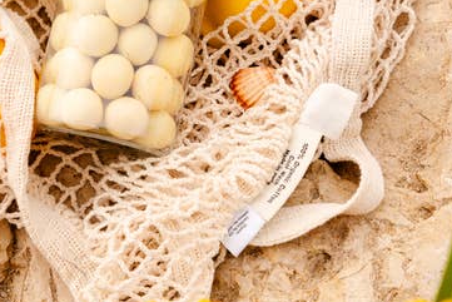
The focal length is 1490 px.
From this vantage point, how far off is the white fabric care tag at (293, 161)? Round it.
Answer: I'd say 76 cm.
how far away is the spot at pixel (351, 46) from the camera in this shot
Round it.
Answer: Estimated at 76 cm.
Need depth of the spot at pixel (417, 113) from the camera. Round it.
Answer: Its depth is about 80 cm.
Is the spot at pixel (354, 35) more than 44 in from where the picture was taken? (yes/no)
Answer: no
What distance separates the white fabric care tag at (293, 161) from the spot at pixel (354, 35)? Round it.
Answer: Roughly 7 cm.
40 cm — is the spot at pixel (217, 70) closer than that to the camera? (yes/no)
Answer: no
